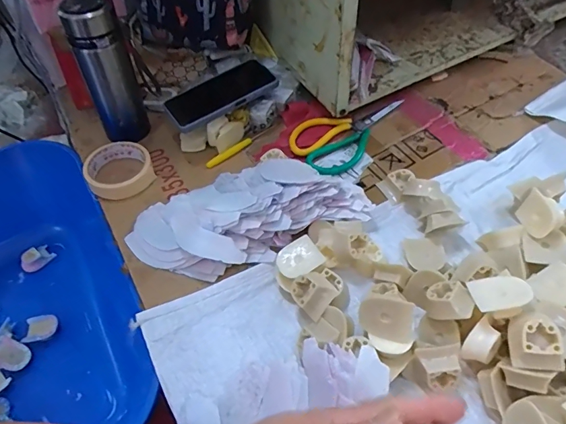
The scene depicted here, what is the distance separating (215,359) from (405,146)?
392 millimetres

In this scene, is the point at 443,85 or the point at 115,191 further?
the point at 443,85

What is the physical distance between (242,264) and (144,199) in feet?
0.596

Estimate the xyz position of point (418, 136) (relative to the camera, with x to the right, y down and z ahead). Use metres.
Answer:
(0.198, -0.111, 0.613)

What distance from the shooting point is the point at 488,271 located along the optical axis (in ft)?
1.407

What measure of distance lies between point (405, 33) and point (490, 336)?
1.676 feet

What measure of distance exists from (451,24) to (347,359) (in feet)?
1.940

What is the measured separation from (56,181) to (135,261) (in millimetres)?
371

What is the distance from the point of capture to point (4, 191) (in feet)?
2.454

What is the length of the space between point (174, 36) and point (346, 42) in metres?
0.264

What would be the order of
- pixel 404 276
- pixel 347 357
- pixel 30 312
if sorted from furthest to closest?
pixel 30 312 → pixel 404 276 → pixel 347 357

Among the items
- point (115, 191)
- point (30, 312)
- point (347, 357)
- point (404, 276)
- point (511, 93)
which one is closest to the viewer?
point (347, 357)

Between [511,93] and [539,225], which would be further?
[511,93]

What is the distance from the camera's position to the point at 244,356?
435 millimetres

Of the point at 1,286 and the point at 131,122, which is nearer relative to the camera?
the point at 131,122

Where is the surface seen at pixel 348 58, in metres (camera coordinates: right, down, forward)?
(0.082, -0.194, 0.527)

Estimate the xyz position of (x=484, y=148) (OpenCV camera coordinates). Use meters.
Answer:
(0.283, -0.089, 0.594)

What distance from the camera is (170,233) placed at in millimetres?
503

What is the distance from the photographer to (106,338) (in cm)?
66.2

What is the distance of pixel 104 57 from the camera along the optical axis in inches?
20.79

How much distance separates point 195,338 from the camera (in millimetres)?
443

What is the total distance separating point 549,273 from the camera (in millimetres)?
420

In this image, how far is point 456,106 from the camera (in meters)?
0.648
